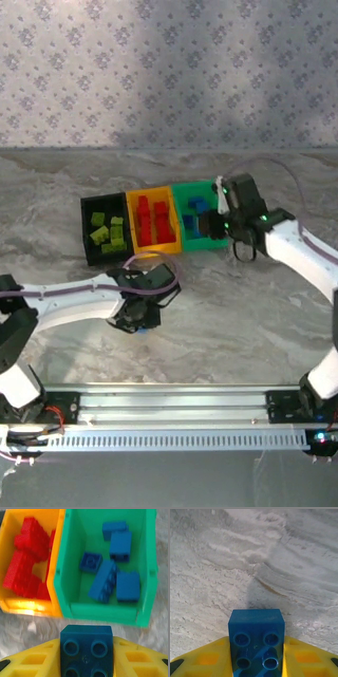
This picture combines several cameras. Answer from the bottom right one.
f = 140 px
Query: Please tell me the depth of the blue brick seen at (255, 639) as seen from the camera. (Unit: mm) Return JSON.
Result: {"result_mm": 79}
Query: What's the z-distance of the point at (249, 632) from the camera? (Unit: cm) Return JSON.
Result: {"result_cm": 8}
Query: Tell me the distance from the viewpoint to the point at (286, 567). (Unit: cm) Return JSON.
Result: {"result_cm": 9}
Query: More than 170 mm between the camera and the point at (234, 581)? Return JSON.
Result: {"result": false}
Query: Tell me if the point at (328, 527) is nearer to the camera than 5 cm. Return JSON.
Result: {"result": false}
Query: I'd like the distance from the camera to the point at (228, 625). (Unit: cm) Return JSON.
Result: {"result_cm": 8}
